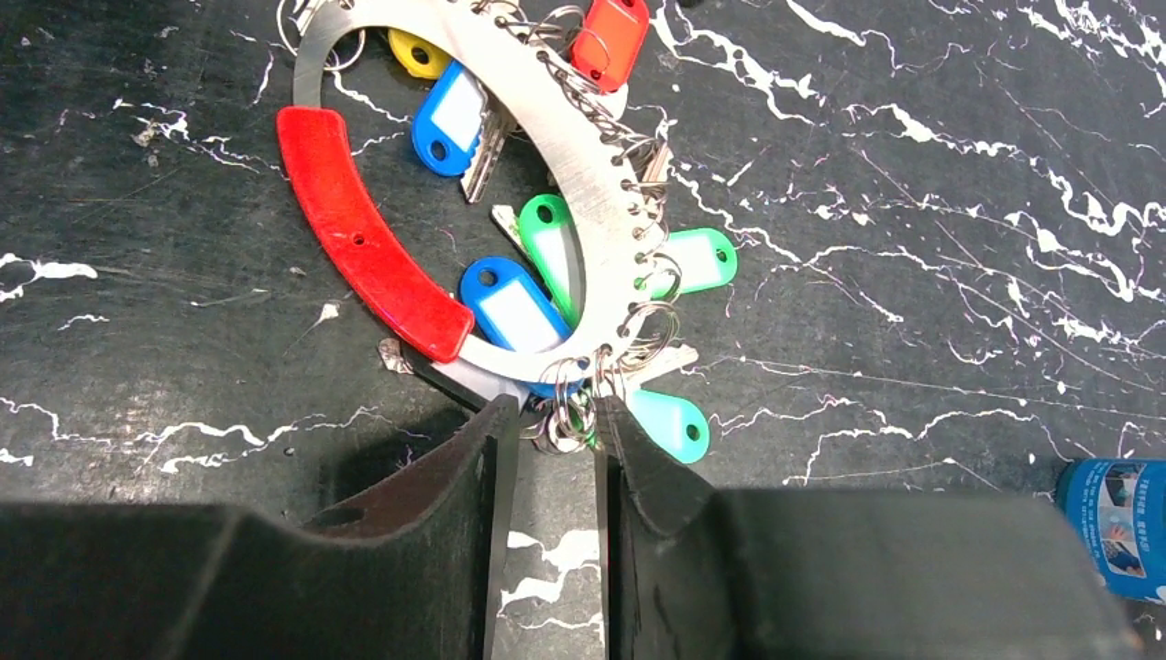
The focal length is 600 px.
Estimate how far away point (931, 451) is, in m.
0.25
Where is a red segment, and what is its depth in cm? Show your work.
Pixel: (426, 316)
Opposite edges: (284, 109), (451, 360)
Apparent span = sqrt((451 - 284)**2 + (360 - 109)**2) = 301 px
True span ~ 8.1 cm
Distance = focal length * true span / apparent span = 600 * 8.1 / 301 = 16.1 cm
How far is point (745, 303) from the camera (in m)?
0.22
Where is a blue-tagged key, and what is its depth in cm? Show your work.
Pixel: (447, 123)
Opposite edges: (421, 108), (480, 129)
Apparent span = sqrt((480 - 421)**2 + (129 - 108)**2) = 63 px
True span ~ 1.9 cm
Distance = focal length * true span / apparent span = 600 * 1.9 / 63 = 18.1 cm
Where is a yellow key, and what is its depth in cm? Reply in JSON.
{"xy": [422, 58], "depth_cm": 18.3}
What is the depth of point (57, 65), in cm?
14.5
